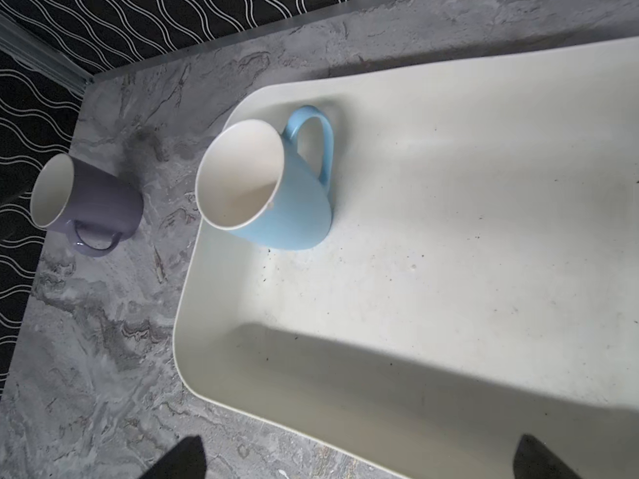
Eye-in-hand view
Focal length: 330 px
Q: To back away from the lilac mug located at (80, 201), should the gripper move toward the right or left side of the image?
A: Right
Q: If I'm looking into the lens and want the lilac mug located at (80, 201) moved next to the light-blue mug located at (243, 173), do I move it to my left or right?
A: Left
